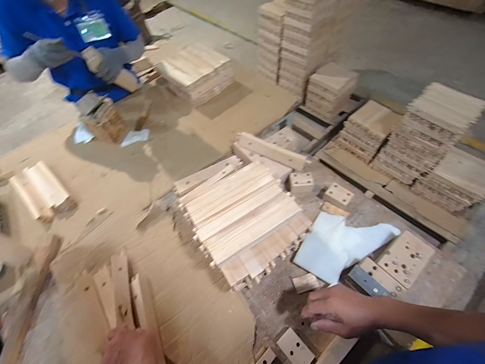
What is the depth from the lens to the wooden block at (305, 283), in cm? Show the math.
Edges: (295, 290), (321, 281)
True size across the view ≈ 7.7 cm
Apparent size = √((321 - 295)² + (290 - 281)²) = 28 px
Focal length ≈ 220 px
Depth = focal length × true size / apparent size = 220 × 7.7 / 28 = 60.5 cm
